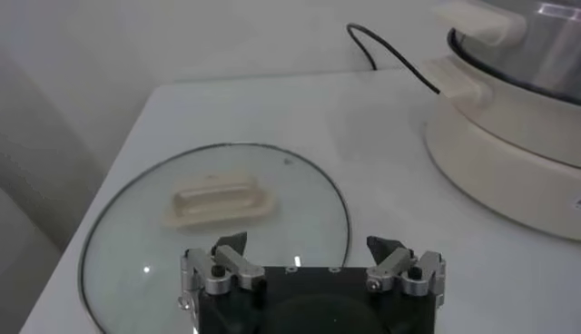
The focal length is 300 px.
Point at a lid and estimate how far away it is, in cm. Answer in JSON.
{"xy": [297, 229], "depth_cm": 32.7}
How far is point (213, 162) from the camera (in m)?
0.411
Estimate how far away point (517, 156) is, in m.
0.290
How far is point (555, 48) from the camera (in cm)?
23.7
